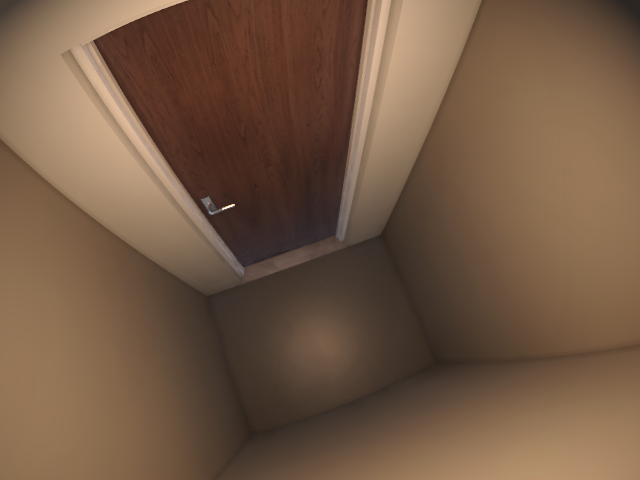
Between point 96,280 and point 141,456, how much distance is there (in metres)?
0.599

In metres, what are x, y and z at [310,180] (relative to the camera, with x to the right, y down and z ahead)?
(-0.049, -0.305, 1.578)

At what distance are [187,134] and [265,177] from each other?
48.3 cm

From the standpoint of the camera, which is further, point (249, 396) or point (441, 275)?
point (249, 396)

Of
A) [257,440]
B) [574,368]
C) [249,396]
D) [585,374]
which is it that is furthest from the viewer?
[249,396]

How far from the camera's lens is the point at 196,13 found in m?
0.602

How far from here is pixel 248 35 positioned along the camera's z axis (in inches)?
28.65

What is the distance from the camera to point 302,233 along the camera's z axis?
2170mm

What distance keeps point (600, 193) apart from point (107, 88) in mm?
1330

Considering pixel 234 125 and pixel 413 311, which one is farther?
pixel 413 311

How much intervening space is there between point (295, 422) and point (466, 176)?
1874 millimetres

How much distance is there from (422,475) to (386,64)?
1190 mm

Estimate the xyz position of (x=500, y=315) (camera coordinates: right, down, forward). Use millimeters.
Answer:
(806, 337, 1203)

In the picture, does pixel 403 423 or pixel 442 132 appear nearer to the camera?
pixel 403 423

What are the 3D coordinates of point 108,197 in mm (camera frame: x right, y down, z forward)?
(-738, -148, 908)

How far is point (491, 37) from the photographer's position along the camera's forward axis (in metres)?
0.726

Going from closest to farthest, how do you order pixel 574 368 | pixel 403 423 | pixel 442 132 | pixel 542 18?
1. pixel 542 18
2. pixel 574 368
3. pixel 403 423
4. pixel 442 132

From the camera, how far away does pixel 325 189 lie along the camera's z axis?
5.649 feet

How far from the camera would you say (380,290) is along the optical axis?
7.551 ft

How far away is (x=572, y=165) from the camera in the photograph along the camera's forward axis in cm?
64.6

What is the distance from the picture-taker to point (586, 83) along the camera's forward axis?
1.632 ft

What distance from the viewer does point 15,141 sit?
521 millimetres

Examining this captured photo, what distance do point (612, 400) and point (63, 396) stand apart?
1273mm
